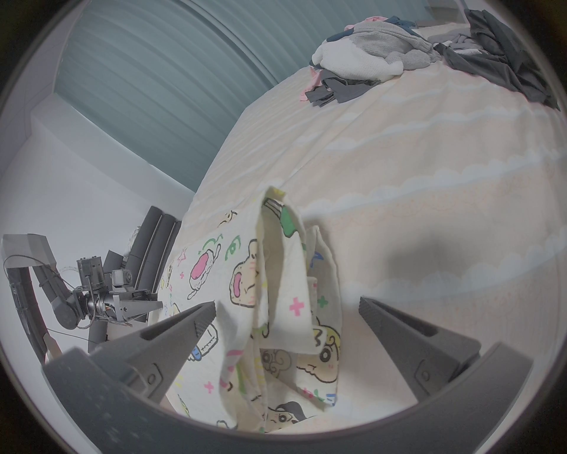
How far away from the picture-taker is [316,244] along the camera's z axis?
0.121 m

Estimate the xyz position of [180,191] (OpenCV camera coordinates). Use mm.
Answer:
(-1341, -472, 1741)

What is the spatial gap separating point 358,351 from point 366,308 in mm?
30

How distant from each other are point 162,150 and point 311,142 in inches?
76.79

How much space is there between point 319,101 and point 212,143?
1525 millimetres

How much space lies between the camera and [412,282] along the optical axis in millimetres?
74

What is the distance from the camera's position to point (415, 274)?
7.5 centimetres

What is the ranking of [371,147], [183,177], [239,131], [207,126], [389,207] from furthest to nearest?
[183,177], [207,126], [239,131], [371,147], [389,207]

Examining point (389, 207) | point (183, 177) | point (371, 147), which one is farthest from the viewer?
point (183, 177)

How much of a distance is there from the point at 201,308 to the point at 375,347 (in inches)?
4.20

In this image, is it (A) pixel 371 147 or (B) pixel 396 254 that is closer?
(B) pixel 396 254

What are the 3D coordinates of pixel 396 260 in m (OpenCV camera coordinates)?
(0.075, 0.022, 0.086)

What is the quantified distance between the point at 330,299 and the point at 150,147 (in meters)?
2.151

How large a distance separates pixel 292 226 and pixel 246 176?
0.786 ft

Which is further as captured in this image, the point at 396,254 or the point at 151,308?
the point at 151,308

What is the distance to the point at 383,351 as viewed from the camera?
0.065 meters

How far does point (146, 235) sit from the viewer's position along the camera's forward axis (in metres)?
1.310

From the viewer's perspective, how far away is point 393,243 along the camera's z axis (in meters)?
0.092

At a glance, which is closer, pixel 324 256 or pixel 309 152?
pixel 324 256

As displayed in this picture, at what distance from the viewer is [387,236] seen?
0.097 m

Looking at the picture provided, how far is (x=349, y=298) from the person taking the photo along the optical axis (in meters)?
0.094

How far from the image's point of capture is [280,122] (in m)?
0.335

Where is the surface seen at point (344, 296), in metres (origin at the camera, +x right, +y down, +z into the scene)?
(0.042, 0.048, 0.097)
